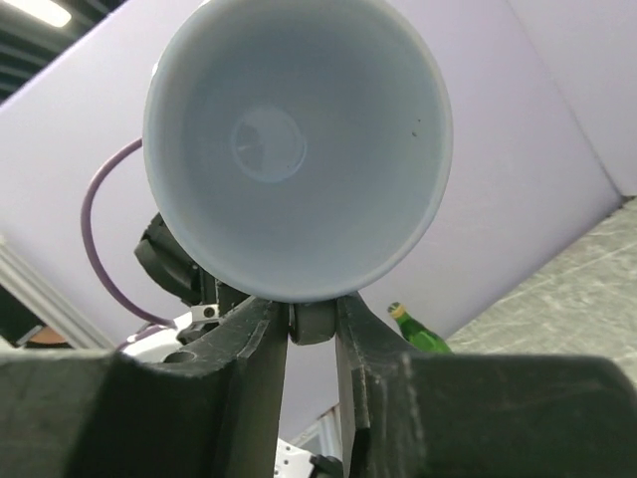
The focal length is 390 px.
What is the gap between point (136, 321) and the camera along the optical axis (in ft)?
2.639

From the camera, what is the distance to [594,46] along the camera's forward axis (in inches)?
25.23

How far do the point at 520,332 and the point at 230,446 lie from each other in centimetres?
75.3

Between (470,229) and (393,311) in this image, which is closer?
(393,311)

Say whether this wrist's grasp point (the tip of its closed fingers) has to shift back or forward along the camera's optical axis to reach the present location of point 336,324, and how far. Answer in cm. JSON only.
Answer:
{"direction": "back", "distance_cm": 3.4}

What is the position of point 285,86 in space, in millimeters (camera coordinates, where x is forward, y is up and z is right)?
(116, 45, -12)

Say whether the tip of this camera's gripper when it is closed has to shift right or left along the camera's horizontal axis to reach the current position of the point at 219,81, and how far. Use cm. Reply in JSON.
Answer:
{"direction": "left", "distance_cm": 2.4}

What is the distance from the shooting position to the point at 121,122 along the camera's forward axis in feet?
2.340

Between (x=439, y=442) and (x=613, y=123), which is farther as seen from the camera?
(x=613, y=123)

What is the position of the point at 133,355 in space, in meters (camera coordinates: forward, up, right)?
(0.459, -0.139, -0.227)

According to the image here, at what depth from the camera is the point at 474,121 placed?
759mm

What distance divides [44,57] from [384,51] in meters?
3.480

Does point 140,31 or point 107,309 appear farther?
point 107,309

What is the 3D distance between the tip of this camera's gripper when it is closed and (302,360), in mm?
734

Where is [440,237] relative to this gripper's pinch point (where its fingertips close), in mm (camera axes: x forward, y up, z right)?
(655, 17, 241)

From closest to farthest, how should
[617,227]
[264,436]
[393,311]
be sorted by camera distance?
[264,436], [393,311], [617,227]

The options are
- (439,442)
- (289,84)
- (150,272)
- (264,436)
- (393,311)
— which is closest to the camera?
(439,442)

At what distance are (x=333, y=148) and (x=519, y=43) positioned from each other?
0.789 m

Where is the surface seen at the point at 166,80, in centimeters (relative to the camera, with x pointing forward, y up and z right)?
(9.2, 3.7, -3.8)

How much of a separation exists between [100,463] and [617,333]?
726 millimetres

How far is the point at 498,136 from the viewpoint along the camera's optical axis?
771 millimetres

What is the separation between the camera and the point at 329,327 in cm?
12.7

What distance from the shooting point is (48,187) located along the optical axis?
724 millimetres

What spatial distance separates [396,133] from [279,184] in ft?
0.129

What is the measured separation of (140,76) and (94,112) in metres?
0.108

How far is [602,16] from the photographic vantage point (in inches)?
23.44

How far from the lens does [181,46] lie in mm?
91
